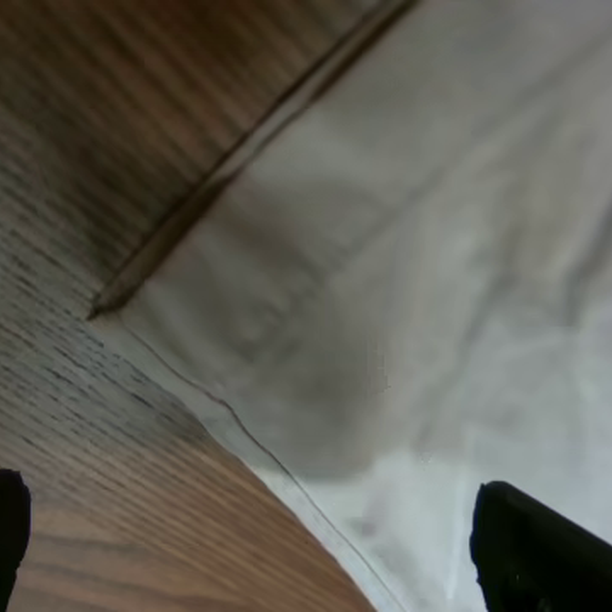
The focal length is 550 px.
<question>Which way, up or down in the wrist camera picture, should the jaws move so they point straight at the pale beige garment at 470,300?</question>
<answer>up</answer>
<question>Could you estimate how far the pale beige garment at 470,300 is from the camera? A rough figure will do.</question>
<answer>13 centimetres</answer>
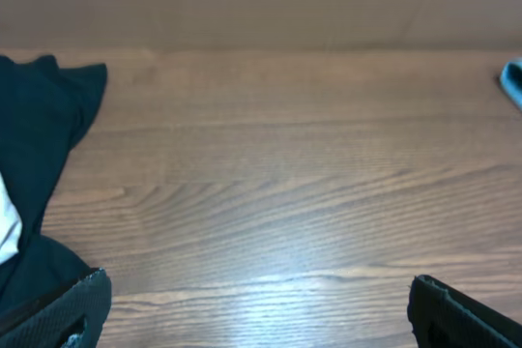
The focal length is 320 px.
<question>Could you estimate how far the black garment at 32,101 is from the camera? A rough figure will do.</question>
<answer>39 centimetres</answer>
